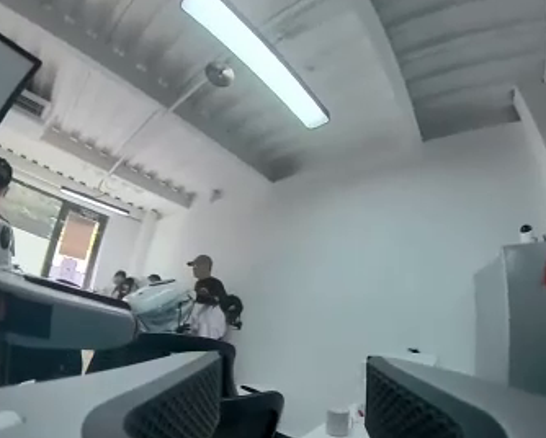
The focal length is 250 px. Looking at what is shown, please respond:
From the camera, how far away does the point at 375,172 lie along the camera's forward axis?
2.05m

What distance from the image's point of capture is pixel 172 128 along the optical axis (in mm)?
2538

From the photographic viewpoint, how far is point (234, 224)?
10.065 feet

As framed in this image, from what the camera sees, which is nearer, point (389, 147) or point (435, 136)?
point (435, 136)

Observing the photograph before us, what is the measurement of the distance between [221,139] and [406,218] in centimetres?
186.9

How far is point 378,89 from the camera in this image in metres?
1.73

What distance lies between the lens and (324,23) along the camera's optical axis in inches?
53.32

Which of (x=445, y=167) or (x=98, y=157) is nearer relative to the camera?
(x=445, y=167)

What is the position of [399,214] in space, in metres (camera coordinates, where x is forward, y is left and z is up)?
(1.755, -0.965, 0.042)

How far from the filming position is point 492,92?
1.42 meters

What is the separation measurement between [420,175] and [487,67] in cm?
97.0

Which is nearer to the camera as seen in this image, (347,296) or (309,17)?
(309,17)

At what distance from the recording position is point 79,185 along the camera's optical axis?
3.97 metres

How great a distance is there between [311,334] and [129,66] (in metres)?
2.66

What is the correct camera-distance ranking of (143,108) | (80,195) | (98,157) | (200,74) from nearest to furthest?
(200,74) < (143,108) < (98,157) < (80,195)

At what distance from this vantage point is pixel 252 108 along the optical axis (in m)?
2.17

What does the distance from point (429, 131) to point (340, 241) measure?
4.068ft

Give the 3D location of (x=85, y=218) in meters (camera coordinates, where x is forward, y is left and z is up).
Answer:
(4.274, 3.663, 0.070)

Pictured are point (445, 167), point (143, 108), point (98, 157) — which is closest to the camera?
point (445, 167)

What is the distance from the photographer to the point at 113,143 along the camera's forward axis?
2884 mm

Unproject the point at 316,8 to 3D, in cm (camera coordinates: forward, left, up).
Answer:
(127.0, -24.2, 129.6)

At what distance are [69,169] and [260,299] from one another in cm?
388.3

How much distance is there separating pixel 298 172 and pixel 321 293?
53.37 inches
